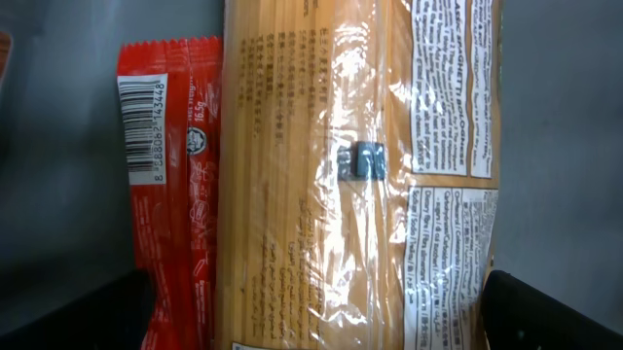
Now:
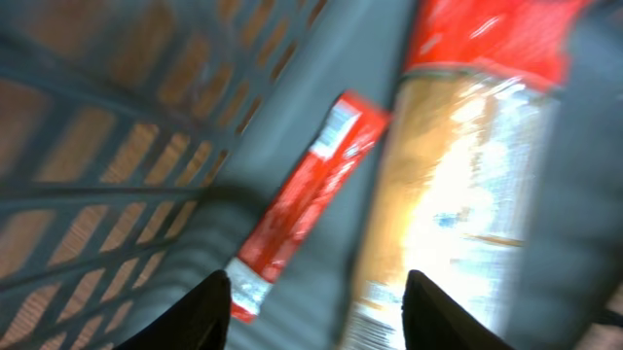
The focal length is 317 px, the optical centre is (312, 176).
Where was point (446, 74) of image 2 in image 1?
out of view
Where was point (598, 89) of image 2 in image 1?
out of view
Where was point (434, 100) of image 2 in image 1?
out of view
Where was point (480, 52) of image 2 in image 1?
out of view
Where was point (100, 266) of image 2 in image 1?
out of view
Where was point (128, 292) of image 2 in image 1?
out of view
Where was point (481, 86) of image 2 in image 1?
out of view
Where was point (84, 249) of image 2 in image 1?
out of view
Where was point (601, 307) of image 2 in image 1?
out of view
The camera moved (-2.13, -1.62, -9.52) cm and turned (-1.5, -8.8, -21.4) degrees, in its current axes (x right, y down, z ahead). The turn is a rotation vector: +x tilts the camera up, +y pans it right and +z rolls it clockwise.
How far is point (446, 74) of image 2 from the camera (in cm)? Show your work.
Same point in image 1: out of view, so can't triangulate
Depth ≈ 16.6 cm
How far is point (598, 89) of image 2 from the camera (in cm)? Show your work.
Same point in image 1: out of view, so can't triangulate
Depth ≈ 18.8 cm
